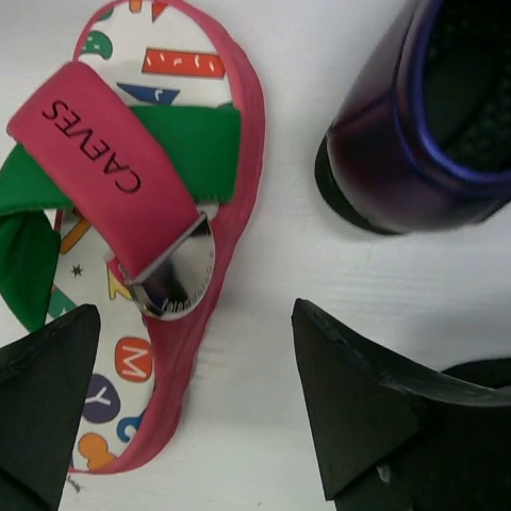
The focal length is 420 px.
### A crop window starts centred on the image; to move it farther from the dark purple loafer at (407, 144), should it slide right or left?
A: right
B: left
B

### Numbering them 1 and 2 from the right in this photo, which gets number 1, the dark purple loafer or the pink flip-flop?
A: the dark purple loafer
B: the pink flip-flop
A

